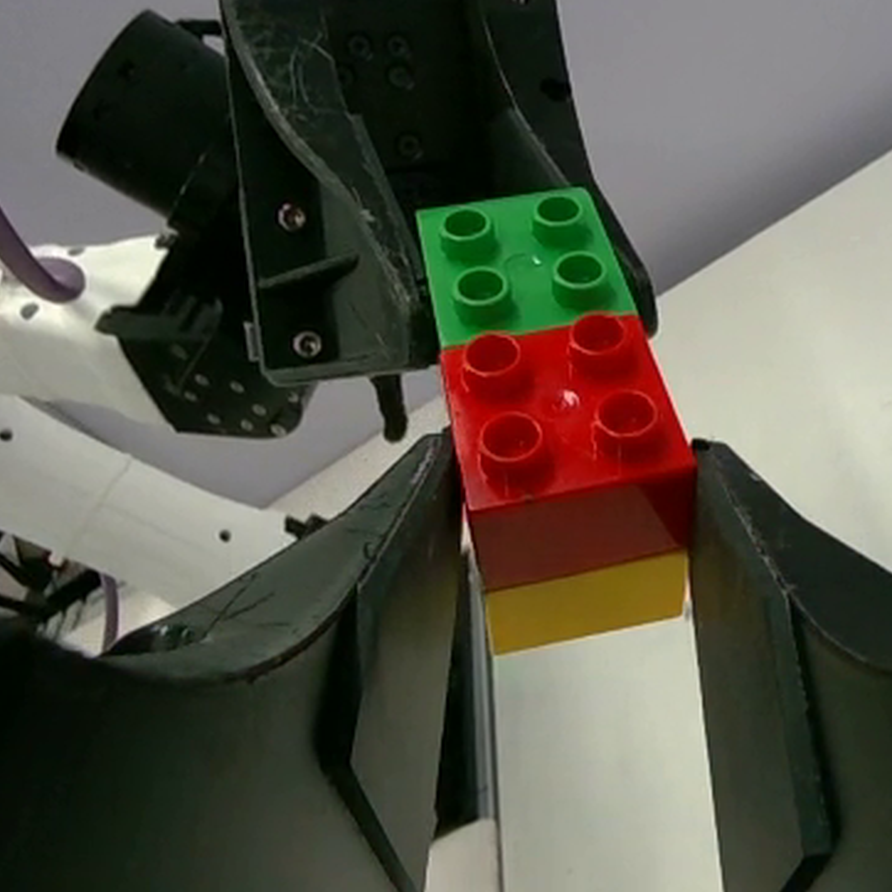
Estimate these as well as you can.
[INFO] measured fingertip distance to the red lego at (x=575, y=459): 0.014 m
